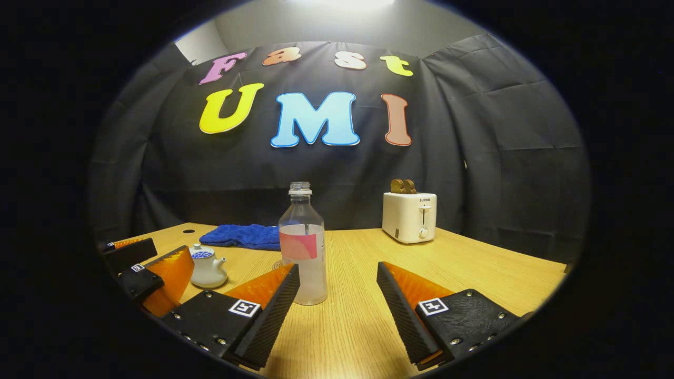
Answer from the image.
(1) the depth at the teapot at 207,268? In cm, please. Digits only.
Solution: 17.7
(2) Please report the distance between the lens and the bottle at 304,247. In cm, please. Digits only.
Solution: 17.9
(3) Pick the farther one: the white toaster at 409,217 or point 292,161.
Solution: point 292,161
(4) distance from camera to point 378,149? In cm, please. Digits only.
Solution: 66.5
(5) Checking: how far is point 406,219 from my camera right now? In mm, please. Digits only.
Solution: 432
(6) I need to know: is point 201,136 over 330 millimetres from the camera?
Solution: yep
